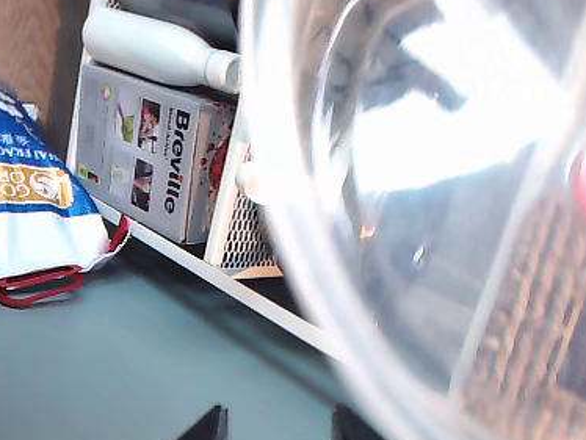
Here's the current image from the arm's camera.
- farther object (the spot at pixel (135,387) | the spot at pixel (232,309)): The spot at pixel (232,309)
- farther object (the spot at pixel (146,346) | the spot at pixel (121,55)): The spot at pixel (121,55)
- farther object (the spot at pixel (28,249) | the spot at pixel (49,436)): The spot at pixel (28,249)
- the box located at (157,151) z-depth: 35 inches
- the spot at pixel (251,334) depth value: 33 inches
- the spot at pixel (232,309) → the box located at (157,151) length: 9 inches
